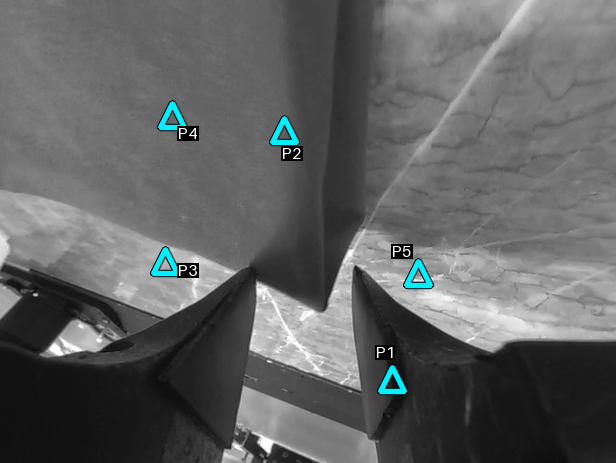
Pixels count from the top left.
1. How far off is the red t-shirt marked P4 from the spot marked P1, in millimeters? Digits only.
118
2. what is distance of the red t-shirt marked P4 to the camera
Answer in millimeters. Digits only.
137
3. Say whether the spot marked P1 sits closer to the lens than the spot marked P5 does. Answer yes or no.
yes
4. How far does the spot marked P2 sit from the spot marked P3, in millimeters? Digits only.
186
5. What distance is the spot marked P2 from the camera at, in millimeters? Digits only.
118
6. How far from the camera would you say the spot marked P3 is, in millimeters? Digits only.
268
